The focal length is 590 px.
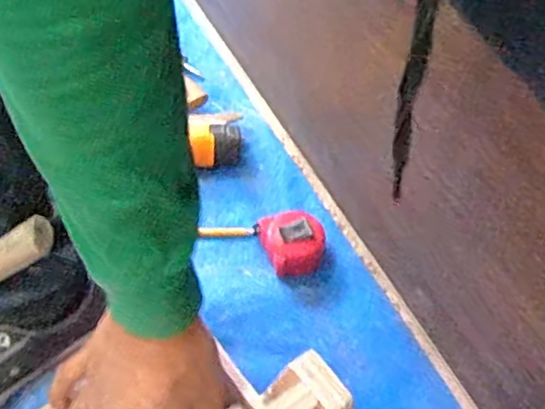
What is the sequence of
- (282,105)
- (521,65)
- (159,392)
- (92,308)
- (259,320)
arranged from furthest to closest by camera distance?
(282,105), (259,320), (92,308), (159,392), (521,65)

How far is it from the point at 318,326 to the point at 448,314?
0.125 m

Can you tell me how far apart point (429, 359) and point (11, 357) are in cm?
38.3

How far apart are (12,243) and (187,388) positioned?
6.60 inches

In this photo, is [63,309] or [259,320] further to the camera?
[259,320]

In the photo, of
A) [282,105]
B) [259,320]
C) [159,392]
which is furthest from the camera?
[282,105]

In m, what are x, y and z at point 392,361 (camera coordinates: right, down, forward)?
(0.111, 0.147, 0.580)

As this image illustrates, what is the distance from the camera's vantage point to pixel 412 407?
0.558 m

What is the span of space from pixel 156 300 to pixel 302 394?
4.00 inches

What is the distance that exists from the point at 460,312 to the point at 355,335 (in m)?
0.113

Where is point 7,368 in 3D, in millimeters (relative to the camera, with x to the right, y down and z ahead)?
(-231, 144, 497)

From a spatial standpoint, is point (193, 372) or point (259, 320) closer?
point (193, 372)

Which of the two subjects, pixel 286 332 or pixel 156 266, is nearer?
pixel 156 266

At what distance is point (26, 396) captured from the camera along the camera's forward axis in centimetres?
53.2

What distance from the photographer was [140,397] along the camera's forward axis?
39.3 cm

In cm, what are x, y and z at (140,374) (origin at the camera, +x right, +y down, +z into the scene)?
(-8.9, 11.4, 39.2)

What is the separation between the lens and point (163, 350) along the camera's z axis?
0.391m

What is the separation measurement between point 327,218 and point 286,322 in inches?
5.48

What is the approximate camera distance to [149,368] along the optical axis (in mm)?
392

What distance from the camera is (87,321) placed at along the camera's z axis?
54.0 centimetres

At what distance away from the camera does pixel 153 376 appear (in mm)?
391

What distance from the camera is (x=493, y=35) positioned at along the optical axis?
334 millimetres

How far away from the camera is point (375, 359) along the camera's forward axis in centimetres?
57.9
